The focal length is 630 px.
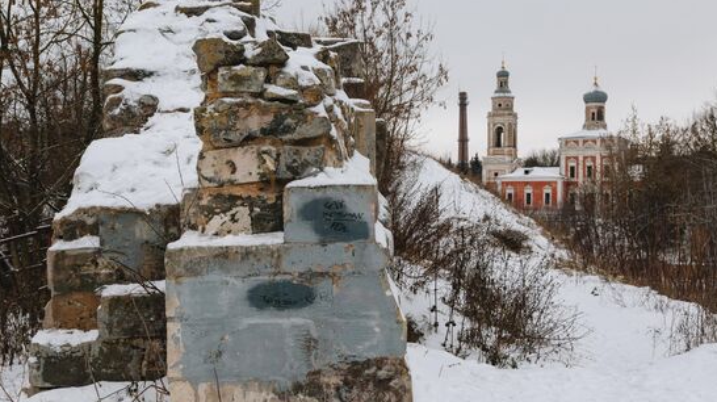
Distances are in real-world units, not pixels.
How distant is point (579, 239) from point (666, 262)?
4385 millimetres

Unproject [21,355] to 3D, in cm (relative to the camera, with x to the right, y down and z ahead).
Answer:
(-327, 150, 596)

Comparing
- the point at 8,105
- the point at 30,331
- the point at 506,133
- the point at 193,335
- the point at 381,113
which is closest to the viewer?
the point at 193,335

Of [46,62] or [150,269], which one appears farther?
[46,62]

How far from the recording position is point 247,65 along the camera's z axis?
387 cm

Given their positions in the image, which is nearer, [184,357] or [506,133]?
[184,357]

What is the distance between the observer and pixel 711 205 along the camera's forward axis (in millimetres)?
11323

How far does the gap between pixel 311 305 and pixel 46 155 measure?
666 centimetres

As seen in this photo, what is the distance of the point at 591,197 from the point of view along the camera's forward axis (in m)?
32.4

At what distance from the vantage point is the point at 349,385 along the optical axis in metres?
3.71

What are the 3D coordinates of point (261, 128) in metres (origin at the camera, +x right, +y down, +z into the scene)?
(-0.59, -0.45, 3.83)

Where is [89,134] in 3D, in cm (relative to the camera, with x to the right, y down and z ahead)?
(-386, -95, 891)

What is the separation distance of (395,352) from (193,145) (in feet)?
8.37

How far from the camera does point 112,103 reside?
553 centimetres

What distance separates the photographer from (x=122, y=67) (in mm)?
5790

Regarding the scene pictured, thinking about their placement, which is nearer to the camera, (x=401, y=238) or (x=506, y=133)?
(x=401, y=238)

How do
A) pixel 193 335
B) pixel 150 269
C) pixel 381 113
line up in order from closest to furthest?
pixel 193 335 < pixel 150 269 < pixel 381 113

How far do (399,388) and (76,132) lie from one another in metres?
7.56

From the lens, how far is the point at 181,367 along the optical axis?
143 inches

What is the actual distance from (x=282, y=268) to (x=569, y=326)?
189 inches

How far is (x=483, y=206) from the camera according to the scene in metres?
25.4

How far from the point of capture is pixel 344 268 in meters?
3.69

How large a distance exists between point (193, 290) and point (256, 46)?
1550mm
